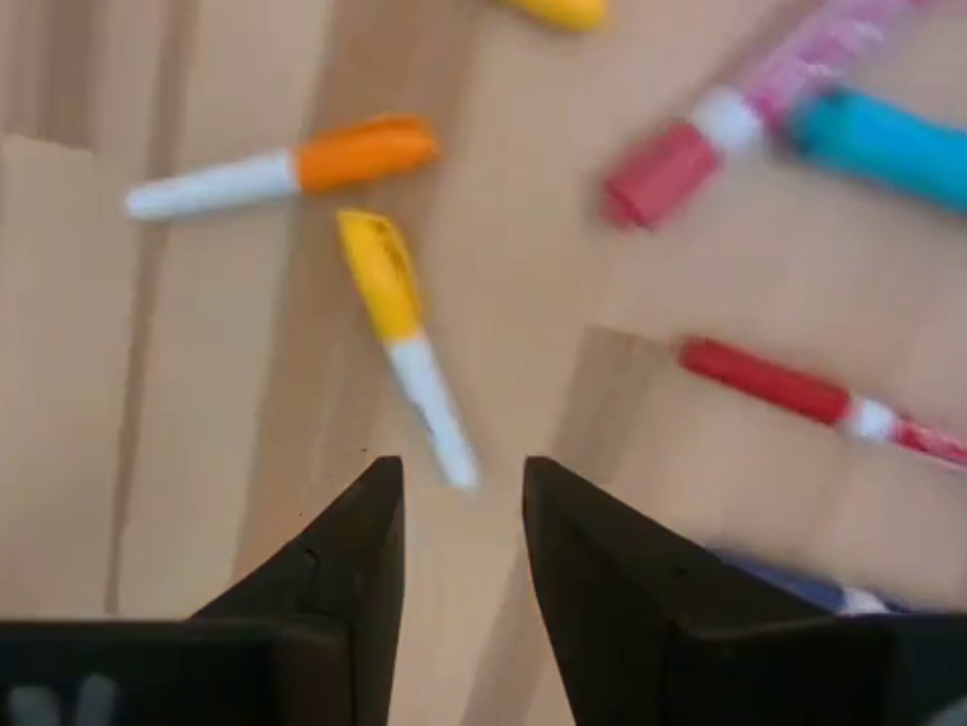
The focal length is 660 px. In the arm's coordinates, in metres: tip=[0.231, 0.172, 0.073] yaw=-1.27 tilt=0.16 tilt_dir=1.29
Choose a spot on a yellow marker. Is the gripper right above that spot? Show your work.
Yellow marker: at (403, 345)
Going straight down, the gripper lands at: (475, 358)
Gap right in the image ≈ -0.020 m
Gap up in the image ≈ 0.004 m
Image right, in the arm's axes = (cos(yaw), sin(yaw)) = (cos(-1.27), sin(-1.27)) = (0.296, -0.955)
Image up, in the arm's axes = (-sin(yaw), cos(yaw)) = (0.955, 0.296)
Move = gap right · image right + gap up · image up = -0.020 · (0.296, -0.955) + 0.004 · (0.955, 0.296) = (-0.002, 0.020) m
New position = tip + move = (0.231, 0.172) + (-0.002, 0.020) = (0.229, 0.192) m
Length of the move = √((-0.002)² + 0.020²) = 0.02010 m
Lined up (within 0.02 m)? 0.02010 ≥ 0.02, so no
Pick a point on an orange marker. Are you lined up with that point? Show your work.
Orange marker: at (283, 172)
Going straight down, the gripper lands at: (475, 358)
Gap right in the image ≈ -0.053 m
Gap up in the image ≈ 0.050 m
Image right, in the arm's axes = (cos(yaw), sin(yaw)) = (cos(-1.27), sin(-1.27)) = (0.296, -0.955)
Image up, in the arm's axes = (-sin(yaw), cos(yaw)) = (0.955, 0.296)
Move = gap right · image right + gap up · image up = -0.053 · (0.296, -0.955) + 0.050 · (0.955, 0.296) = (0.032, 0.065) m
New position = tip + move = (0.231, 0.172) + (0.032, 0.065) = (0.263, 0.237) m
Length of the move = √(0.032² + 0.065²) = 0.072 m
Lined up (within 0.02 m)? 0.072 ≥ 0.02, so no
